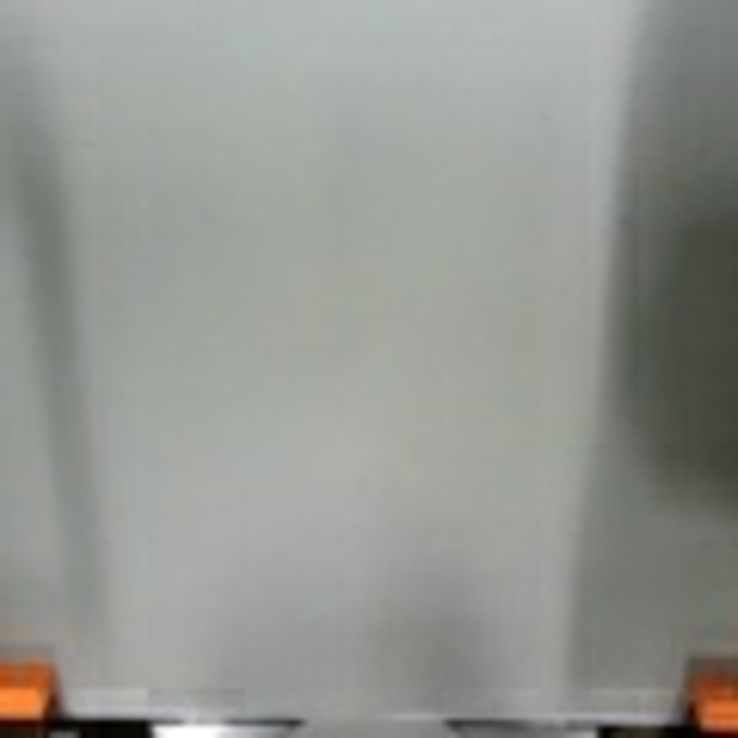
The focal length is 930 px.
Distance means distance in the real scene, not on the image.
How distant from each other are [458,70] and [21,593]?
254mm

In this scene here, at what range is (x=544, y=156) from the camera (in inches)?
11.94

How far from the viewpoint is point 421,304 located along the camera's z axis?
322 mm

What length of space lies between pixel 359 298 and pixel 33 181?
0.373ft

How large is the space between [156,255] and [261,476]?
3.50 inches

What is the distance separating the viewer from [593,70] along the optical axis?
29.3 centimetres

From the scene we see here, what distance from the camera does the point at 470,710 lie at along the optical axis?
38.3 cm

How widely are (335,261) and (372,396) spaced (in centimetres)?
5.1

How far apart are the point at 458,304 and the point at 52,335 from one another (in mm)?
143

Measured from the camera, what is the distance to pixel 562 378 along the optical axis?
1.085 ft

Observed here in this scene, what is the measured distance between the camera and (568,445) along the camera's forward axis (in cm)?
34.0

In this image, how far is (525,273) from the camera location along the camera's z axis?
318mm

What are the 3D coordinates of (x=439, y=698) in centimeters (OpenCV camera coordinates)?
(1.7, 12.2, 38.0)

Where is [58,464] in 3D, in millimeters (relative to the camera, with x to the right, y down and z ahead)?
(-126, 25, 349)

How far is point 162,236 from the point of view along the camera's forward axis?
317 mm

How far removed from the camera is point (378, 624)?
36.8cm

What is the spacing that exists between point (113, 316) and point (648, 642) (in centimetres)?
23.9

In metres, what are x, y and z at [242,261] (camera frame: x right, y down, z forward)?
(-0.053, -0.047, 0.319)
